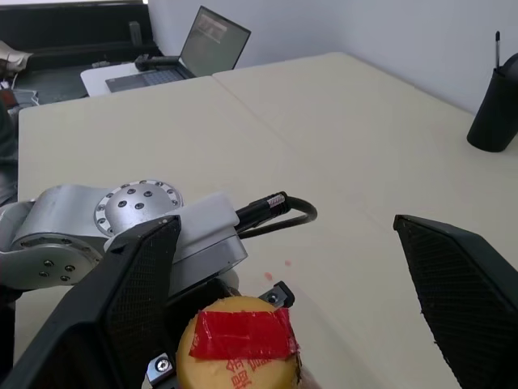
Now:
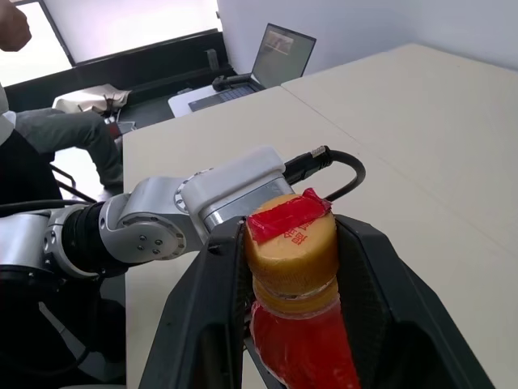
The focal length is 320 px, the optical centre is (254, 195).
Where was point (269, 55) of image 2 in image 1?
[199, 40]
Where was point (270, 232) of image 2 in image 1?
moved
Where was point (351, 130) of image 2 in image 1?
[284, 133]
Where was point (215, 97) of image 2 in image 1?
[138, 78]
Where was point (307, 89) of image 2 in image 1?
[240, 84]
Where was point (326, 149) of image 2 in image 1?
moved
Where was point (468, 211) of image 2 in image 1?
[389, 224]
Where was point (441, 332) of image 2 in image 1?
on the gripper
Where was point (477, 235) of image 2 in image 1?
[396, 249]
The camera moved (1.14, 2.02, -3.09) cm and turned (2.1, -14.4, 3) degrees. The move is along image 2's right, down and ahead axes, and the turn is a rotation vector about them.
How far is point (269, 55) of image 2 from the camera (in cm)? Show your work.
Same point in image 1: (199, 40)
Lens distortion: small
Corrected for the turn = (199, 40) rotated by (-2.1, 14.4, -3) degrees = (273, 57)
Disparity in x = 273 - 269 = 4 px, too small to triangulate
Depth by eye: about 109.4 cm
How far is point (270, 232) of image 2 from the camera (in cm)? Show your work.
Same point in image 1: it moved, so can't triangulate
Depth by eye: about 9.0 cm
